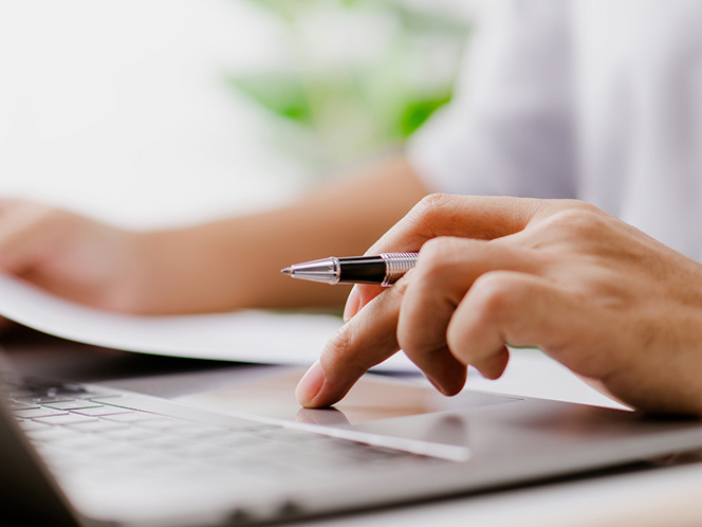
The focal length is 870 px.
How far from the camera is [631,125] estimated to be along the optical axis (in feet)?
2.16

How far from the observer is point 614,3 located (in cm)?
69

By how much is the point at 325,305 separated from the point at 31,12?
1203mm

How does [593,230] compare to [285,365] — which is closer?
[593,230]

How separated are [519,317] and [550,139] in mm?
571

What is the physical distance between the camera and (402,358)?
1.22 ft

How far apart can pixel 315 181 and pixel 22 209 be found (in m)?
1.08

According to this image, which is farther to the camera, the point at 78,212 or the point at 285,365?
the point at 78,212

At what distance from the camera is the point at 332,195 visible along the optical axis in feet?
2.48

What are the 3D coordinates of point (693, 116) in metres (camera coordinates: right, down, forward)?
(0.24, -0.10, 0.62)

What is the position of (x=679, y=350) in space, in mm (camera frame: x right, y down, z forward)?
(88, 23, 238)

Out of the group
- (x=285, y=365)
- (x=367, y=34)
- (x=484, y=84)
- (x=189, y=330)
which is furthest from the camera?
(x=367, y=34)

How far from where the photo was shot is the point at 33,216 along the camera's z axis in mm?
597

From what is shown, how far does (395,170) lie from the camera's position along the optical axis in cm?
79

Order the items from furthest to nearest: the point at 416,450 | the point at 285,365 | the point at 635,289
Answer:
the point at 285,365 → the point at 635,289 → the point at 416,450

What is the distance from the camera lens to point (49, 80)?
165 centimetres

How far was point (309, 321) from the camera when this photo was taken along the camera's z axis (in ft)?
1.90

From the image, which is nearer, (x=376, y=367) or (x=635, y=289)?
(x=635, y=289)

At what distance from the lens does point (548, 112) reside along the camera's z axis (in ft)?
2.50

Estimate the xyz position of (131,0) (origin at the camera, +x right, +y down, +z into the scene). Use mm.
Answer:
(-448, -536, 1728)

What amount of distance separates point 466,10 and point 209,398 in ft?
6.12

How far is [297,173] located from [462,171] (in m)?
1.03

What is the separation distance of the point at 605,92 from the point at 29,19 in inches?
50.9
